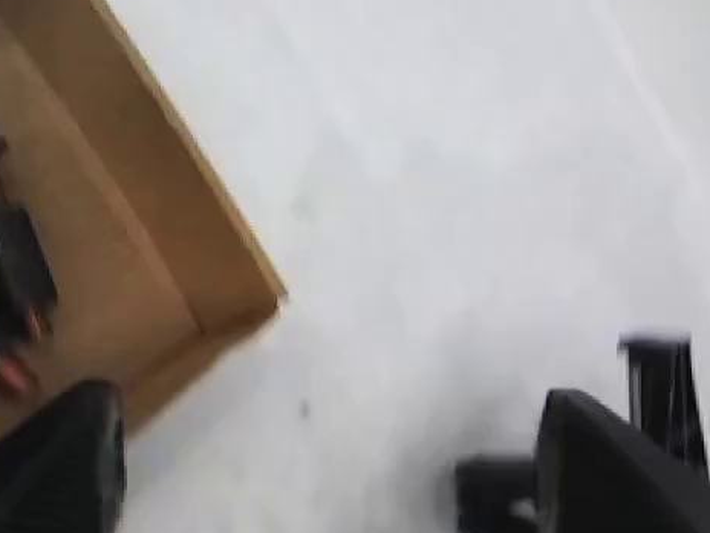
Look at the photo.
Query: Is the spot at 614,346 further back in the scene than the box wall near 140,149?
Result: Yes
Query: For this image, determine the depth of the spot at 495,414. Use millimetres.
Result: It's roughly 384 millimetres from the lens.
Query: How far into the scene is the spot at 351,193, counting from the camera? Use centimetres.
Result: The camera is 36.6 centimetres from the spot at 351,193.
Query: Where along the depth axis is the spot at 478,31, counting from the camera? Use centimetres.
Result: Approximately 51.3 centimetres.
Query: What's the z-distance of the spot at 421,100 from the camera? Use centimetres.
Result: 43.7 centimetres.
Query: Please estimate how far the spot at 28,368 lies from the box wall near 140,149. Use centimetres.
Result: Approximately 7.9 centimetres.
